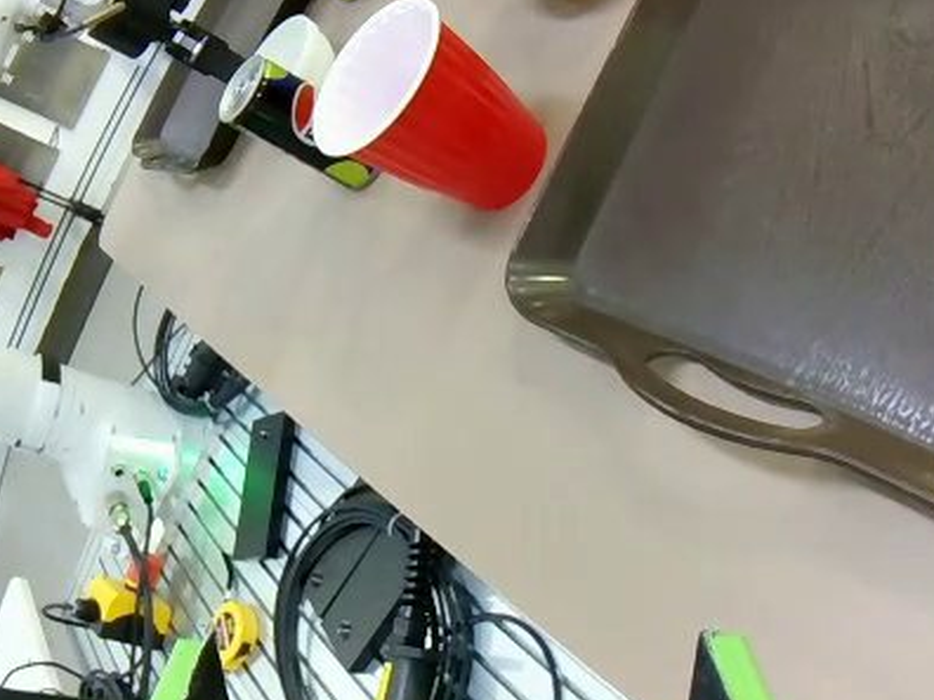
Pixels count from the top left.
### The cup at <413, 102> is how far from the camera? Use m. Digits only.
0.396

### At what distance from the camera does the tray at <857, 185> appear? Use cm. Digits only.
31.9

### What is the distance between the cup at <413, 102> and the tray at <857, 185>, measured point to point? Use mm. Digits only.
209

